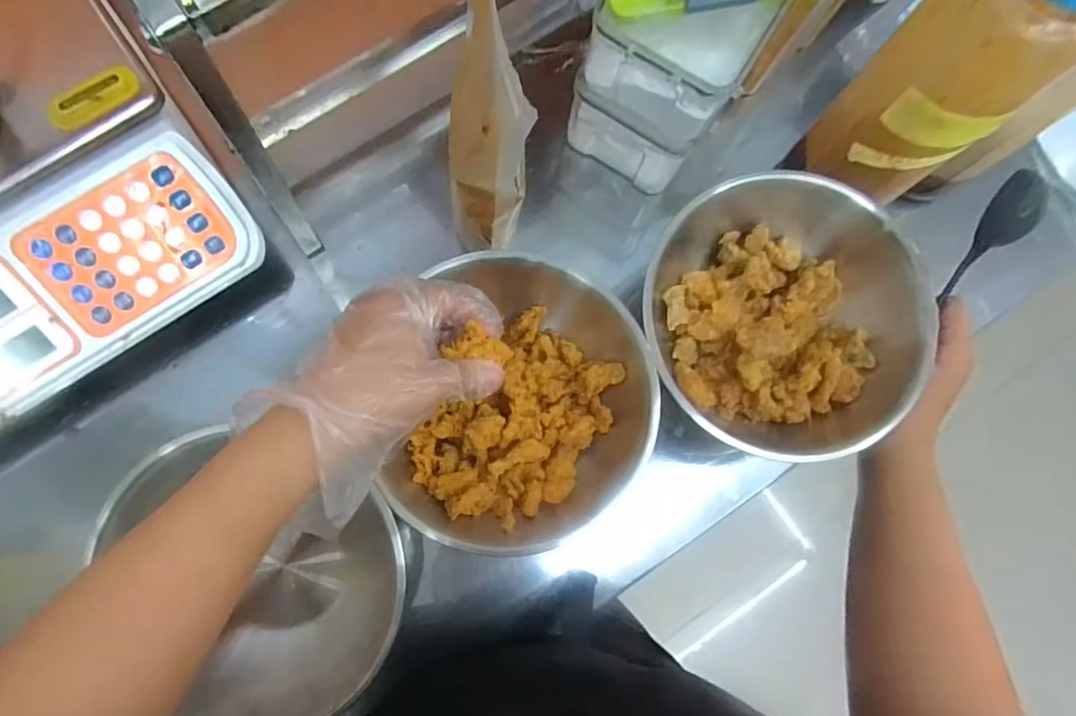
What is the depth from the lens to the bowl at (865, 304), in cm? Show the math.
Edge pixels: (641, 311), (938, 311)
Physical size across the view ≈ 21.6 cm
Apparent size = 938 - 641 = 297 px
Focal length ≈ 570 px
Depth = focal length · physical size / apparent size = 570 · 21.6 / 297 = 41.5 cm
